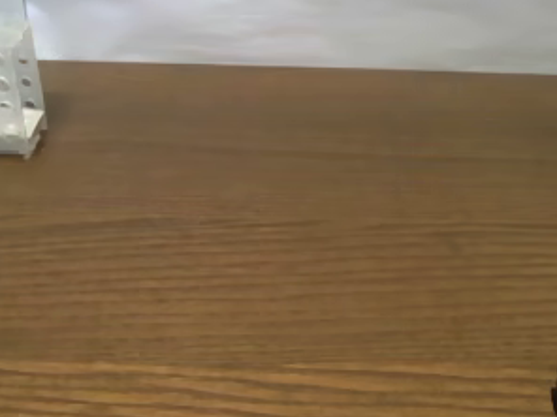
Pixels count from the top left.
How far away does the spot at (x=273, y=286) sit from the point where this was shot, in millimeters? Just the number. -> 362
is the camera less than 700 mm away from the spot at (x=349, y=138) -> Yes
depth of the spot at (x=350, y=340)
Report lengths in millimeters. Just the number. -> 332
